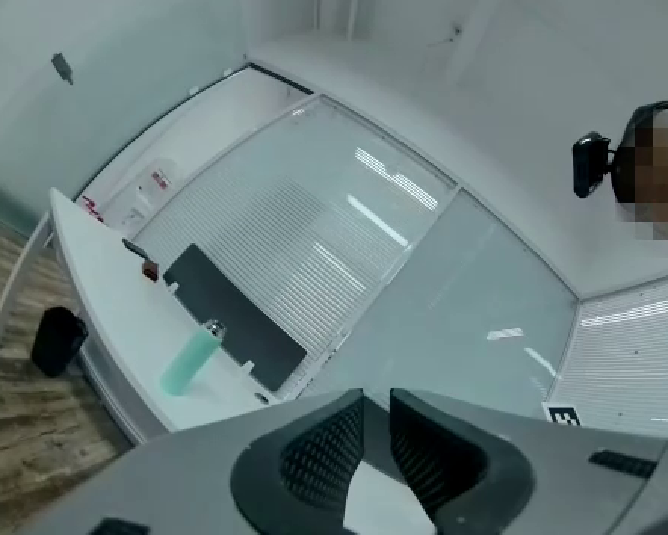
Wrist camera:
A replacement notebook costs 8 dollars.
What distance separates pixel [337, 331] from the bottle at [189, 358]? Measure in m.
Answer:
roughly 0.66 m
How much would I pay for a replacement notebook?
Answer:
A replacement notebook costs 8 dollars.
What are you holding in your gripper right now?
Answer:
Nothing, it's empty.
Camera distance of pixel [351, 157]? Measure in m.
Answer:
roughly 1.39 m
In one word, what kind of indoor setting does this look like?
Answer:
Office
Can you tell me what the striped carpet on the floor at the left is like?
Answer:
It isn't striped carpet; it's wood-look flooring.
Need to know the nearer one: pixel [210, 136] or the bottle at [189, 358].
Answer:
the bottle at [189, 358]
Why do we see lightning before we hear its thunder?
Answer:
Light travels much faster through air than sound does.
